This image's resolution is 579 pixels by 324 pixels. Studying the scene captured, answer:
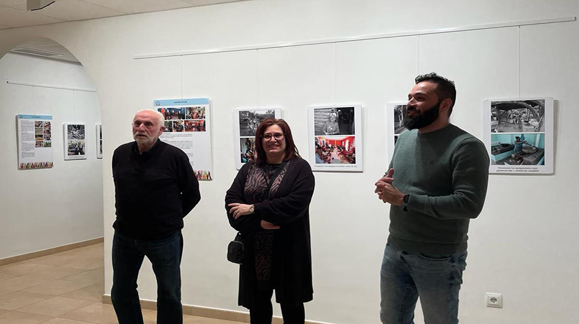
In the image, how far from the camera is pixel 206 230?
464 centimetres

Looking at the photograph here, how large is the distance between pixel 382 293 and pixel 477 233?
145cm

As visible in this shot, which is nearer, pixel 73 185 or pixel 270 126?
pixel 270 126

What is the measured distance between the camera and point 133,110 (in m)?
4.86

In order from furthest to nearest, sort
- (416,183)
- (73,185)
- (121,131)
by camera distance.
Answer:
(73,185) → (121,131) → (416,183)

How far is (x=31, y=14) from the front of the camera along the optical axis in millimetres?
4840

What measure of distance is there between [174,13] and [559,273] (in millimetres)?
3647

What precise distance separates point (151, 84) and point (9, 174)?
3120 millimetres

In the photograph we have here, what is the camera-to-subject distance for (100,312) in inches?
190

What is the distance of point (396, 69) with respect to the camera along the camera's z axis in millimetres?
3934

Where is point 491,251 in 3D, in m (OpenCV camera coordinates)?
(1.42, 0.63, 3.76)

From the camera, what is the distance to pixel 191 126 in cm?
464

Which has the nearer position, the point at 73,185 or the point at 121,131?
the point at 121,131

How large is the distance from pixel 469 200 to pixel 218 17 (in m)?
2.92

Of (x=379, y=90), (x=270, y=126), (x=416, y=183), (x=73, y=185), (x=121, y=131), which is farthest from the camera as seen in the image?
(x=73, y=185)

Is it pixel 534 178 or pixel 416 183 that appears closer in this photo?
pixel 416 183

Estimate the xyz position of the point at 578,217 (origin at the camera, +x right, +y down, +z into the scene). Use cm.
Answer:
(192, 37, 355)

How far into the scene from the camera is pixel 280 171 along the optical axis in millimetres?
3174

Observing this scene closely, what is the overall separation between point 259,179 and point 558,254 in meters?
2.10

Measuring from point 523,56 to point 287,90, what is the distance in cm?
174

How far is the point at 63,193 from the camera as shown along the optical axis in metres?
7.37

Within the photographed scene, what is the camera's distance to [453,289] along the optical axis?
2.44 m

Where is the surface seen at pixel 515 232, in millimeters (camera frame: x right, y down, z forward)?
(1566, 490, 3697)
